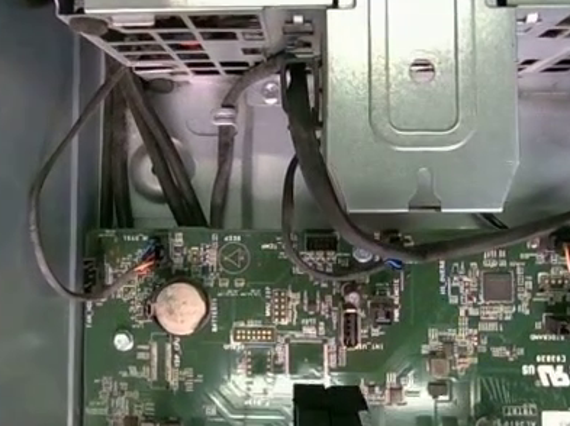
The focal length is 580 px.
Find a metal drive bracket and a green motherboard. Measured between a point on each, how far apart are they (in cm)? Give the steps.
Metal drive bracket: pixel (419, 58), depth ≈ 14.6 cm
Green motherboard: pixel (490, 349), depth ≈ 22.0 cm
Difference in the image plane ≈ 10.9 cm
Depth difference = 22.0 − 14.6 = 7.4 cm
Straight-line distance = √(difference in the image plane² + depth difference²) = √(10.9² + 7.4²) = 13.2 cm
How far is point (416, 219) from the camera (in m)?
0.233
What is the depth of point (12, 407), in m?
0.178
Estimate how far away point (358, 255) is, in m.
0.223
